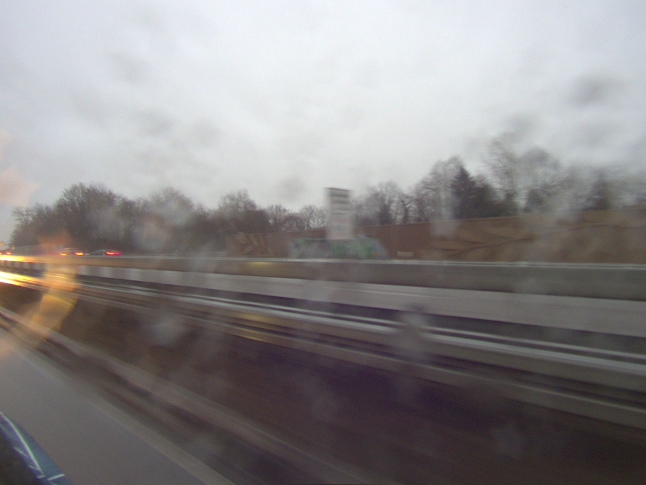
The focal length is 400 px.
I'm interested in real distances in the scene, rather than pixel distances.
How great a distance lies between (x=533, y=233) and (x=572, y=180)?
114ft

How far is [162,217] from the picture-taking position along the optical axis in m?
75.4

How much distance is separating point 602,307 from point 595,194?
48430 mm

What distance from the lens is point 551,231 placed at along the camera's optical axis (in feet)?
74.3

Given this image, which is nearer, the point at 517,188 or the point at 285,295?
the point at 285,295

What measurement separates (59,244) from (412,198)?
2777 inches

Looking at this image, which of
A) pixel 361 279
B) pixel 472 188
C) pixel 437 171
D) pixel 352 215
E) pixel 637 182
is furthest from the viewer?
pixel 437 171

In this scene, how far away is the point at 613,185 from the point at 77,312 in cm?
4791

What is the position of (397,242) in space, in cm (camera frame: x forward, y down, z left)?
(3222, -1, -608)

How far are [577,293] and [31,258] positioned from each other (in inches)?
511

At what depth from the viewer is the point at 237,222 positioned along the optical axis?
7587 centimetres

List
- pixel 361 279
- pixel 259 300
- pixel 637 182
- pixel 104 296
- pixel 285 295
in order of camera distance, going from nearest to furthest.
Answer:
pixel 361 279, pixel 104 296, pixel 259 300, pixel 285 295, pixel 637 182

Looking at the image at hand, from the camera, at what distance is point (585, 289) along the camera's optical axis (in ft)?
7.62

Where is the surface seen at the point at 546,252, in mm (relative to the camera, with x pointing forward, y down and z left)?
(23030, 574, -13102)

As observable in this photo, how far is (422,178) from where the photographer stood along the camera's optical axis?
1934 inches

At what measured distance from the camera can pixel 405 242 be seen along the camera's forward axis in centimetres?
3158

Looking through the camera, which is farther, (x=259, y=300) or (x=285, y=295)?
(x=285, y=295)

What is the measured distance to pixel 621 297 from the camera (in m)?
2.23

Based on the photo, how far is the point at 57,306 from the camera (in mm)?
10097

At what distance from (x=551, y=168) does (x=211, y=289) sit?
59.1 metres

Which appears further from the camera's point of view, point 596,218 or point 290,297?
point 596,218

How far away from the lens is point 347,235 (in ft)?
84.7

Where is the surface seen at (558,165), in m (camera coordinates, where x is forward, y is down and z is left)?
(57.00, -10.87, -34.34)
